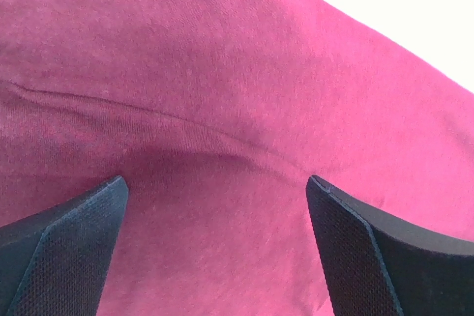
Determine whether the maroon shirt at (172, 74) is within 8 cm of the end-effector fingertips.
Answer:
yes
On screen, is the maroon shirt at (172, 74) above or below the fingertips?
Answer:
above
